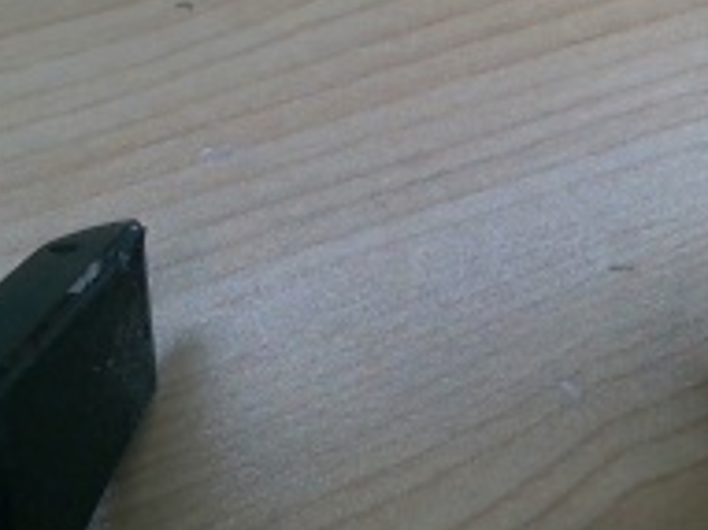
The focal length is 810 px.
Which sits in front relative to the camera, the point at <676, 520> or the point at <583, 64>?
the point at <676, 520>
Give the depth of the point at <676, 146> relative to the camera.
118 mm
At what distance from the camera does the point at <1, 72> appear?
127 mm
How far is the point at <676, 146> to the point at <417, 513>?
66 mm
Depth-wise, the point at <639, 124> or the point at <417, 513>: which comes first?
the point at <417, 513>
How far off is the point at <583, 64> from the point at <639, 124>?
13 mm
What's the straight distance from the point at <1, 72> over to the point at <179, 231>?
42 mm
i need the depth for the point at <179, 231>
114 mm
